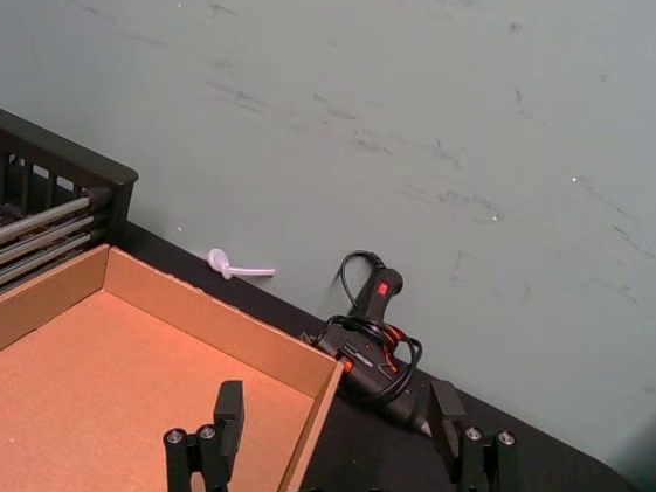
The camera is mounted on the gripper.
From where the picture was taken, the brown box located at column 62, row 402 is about 26.3 centimetres away.
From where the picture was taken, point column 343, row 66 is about 36.3 centimetres away.
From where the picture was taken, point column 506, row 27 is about 32.4 centimetres away.
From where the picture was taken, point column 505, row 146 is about 34.9 centimetres away.
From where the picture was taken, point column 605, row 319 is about 36.9 centimetres away.
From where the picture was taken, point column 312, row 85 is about 37.4 centimetres away.
